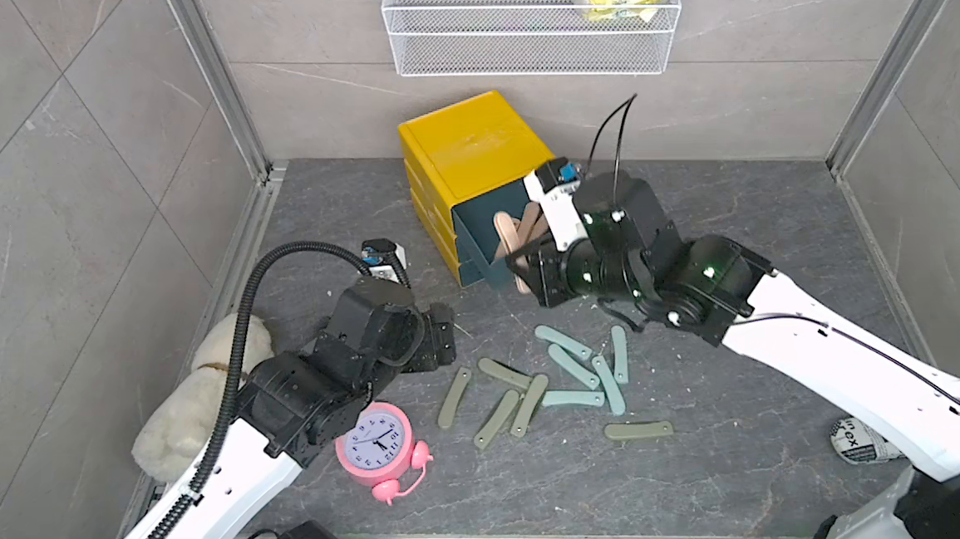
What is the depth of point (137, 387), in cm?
89.2
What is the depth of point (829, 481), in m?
0.842
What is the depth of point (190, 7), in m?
0.971
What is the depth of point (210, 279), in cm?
109.9
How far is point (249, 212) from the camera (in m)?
1.223
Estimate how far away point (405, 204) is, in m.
1.157
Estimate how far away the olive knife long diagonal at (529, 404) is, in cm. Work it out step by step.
Opposite edges: (514, 435), (544, 374)
True size ≈ 9.7 cm
Size in pixels = √((544 - 514)² + (435 - 374)²) = 68 px
Focal length ≈ 610 px
Depth = focal length × true size / size in pixels = 610 × 9.7 / 68 = 87.0 cm
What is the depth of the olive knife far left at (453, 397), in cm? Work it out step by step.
Opposite edges: (441, 428), (465, 366)
True size ≈ 9.6 cm
Size in pixels = √((465 - 441)² + (428 - 366)²) = 66 px
Depth = focal length × true size / size in pixels = 610 × 9.6 / 66 = 88.7 cm
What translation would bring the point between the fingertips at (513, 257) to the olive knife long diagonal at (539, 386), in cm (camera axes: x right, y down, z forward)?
3.7, 21.0, 20.6
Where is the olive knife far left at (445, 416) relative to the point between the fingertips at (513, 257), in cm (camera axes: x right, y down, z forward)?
-10.2, 24.6, 18.0
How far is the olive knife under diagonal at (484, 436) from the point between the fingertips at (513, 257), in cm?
31.9
